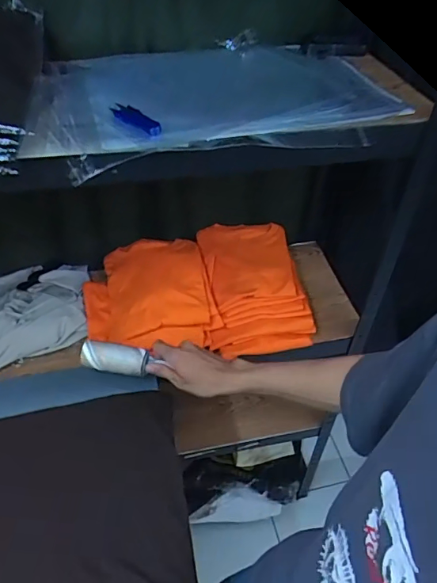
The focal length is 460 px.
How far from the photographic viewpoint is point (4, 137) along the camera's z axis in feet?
1.554

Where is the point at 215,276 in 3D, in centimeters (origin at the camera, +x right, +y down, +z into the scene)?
(-0.6, -3.4, 99.8)

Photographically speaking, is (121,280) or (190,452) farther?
(190,452)

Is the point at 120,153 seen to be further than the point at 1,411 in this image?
No

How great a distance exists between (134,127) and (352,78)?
1.139ft

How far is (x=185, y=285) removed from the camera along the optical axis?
92.1cm

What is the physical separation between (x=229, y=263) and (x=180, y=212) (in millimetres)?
151

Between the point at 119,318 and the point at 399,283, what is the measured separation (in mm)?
787

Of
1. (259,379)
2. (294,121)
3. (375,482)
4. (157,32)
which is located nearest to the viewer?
(375,482)

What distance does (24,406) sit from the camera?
0.758 m

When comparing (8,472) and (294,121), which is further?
(8,472)

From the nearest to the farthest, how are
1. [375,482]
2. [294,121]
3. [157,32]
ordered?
[375,482] < [294,121] < [157,32]

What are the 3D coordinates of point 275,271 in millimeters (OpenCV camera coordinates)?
(117, -41, 925)

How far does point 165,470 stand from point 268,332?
1.091 ft

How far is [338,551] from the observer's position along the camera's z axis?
16.70 inches

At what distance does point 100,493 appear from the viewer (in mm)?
701

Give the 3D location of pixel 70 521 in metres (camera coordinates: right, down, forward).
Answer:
(-0.223, 0.346, 0.684)

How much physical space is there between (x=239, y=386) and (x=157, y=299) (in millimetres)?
308

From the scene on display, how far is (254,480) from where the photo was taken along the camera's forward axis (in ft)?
4.900

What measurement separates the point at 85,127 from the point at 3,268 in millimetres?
602

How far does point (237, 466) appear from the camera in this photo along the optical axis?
1.519 meters

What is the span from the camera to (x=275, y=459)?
5.027 ft

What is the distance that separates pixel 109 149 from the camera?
0.530 metres
